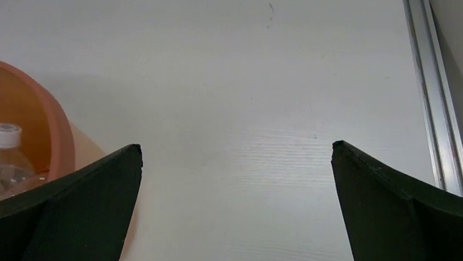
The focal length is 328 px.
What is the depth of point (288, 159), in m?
0.50
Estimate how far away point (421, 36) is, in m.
0.61
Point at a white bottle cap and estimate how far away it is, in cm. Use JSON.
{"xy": [2, 135], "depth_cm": 32.3}
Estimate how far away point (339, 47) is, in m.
0.59
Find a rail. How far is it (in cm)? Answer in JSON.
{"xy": [432, 83], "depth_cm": 56.6}
